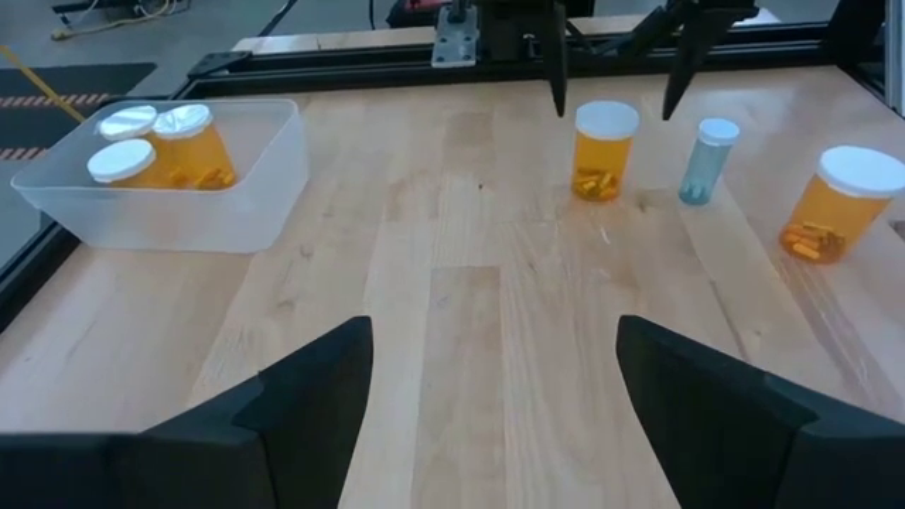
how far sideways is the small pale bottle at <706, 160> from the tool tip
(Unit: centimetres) Roughly 16.9 centimetres to the right.
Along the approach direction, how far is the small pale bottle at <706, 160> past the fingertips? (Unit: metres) Around 0.235 metres forward.
